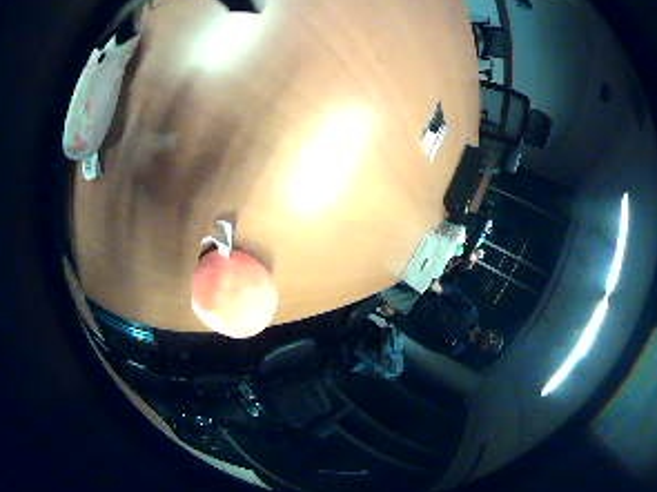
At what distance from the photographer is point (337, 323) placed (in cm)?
215.6

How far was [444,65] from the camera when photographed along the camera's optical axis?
21.2 centimetres

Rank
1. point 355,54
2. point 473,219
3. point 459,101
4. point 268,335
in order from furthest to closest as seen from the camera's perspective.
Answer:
point 268,335
point 473,219
point 459,101
point 355,54

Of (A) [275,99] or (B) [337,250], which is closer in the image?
(A) [275,99]

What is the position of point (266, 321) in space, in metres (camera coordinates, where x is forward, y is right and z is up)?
(0.200, -0.077, -0.095)

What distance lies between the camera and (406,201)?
49.9 centimetres

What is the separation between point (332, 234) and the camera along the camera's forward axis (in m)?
0.36

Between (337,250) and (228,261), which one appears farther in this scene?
(337,250)

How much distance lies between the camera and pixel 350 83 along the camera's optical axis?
0.17 m

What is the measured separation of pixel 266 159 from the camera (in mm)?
191

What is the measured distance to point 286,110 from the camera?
0.16 meters

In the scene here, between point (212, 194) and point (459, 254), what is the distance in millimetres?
1526

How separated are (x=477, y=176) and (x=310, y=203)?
939 mm

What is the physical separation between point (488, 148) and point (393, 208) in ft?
9.41

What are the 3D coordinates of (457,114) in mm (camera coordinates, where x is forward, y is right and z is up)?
(407, 536, 517)

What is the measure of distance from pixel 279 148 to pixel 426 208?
0.71 meters

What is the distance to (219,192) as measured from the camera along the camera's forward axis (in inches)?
7.24

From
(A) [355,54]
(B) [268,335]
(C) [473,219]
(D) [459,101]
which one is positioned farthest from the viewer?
(B) [268,335]

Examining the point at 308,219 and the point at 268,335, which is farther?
the point at 268,335

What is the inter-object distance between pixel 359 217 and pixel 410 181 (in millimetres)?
228

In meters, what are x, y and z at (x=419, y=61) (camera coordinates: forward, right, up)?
(0.180, 0.197, 0.406)

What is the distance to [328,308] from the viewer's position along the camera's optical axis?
0.57m

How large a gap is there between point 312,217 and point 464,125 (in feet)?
2.95
